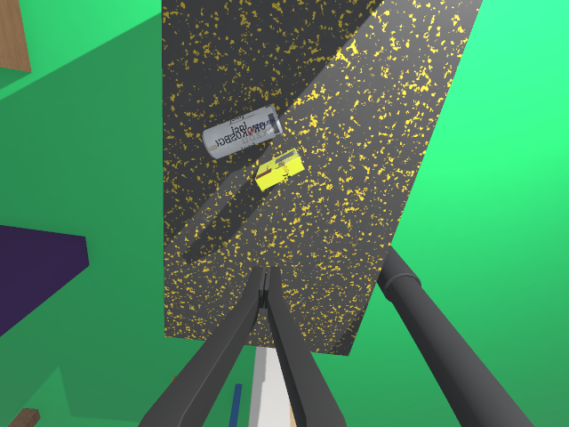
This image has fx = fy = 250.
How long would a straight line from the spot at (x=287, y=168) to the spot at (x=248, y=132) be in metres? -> Roughly 0.098 m
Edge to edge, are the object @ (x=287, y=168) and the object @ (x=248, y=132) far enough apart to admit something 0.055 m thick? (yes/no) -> No
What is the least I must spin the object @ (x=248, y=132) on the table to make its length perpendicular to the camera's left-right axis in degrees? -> Roughly 73 deg
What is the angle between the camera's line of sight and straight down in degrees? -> Roughly 22 deg
